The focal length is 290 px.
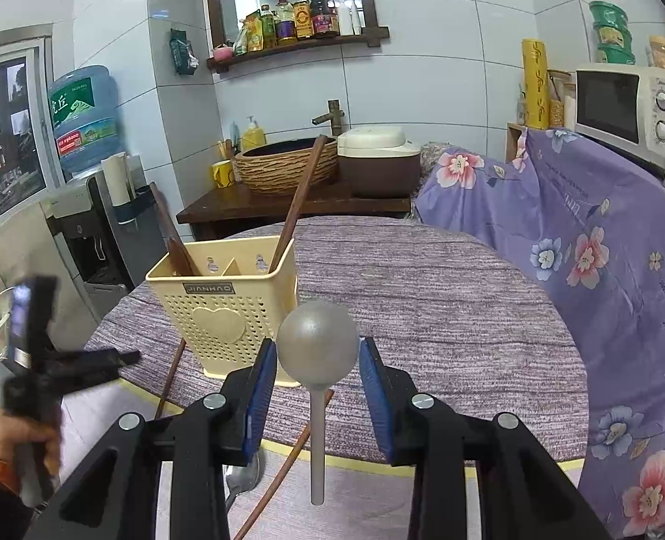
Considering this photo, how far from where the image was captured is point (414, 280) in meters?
0.451

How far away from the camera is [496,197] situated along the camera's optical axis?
69.5 centimetres

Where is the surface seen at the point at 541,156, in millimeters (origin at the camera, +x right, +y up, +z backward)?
(713, 381, -745)

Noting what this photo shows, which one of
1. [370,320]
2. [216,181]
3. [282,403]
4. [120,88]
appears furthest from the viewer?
[216,181]

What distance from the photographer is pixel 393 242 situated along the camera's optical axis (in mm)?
559

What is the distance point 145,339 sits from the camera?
0.389 m

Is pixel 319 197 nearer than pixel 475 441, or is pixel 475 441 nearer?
pixel 475 441

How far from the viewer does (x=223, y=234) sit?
101.1 centimetres

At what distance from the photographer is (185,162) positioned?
95.7 cm

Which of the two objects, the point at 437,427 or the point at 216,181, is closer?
the point at 437,427

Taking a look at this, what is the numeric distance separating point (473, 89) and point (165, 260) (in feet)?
4.119

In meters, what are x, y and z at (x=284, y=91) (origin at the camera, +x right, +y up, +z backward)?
(-0.197, 0.764, -1.066)

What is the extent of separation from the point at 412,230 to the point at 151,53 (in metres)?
1.036

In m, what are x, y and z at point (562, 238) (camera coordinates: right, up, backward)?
(0.667, 0.090, -0.647)

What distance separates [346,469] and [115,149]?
46.39 inches

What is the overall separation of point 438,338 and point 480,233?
1.658 ft

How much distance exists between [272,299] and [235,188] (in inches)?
38.82

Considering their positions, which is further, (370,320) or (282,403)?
(370,320)

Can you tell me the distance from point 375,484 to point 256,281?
207 mm

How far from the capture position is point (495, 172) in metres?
0.700

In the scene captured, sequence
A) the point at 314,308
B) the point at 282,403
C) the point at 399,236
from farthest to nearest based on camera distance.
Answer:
the point at 399,236 → the point at 282,403 → the point at 314,308

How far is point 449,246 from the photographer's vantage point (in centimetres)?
52.0

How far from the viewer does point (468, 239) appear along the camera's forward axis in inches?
20.80
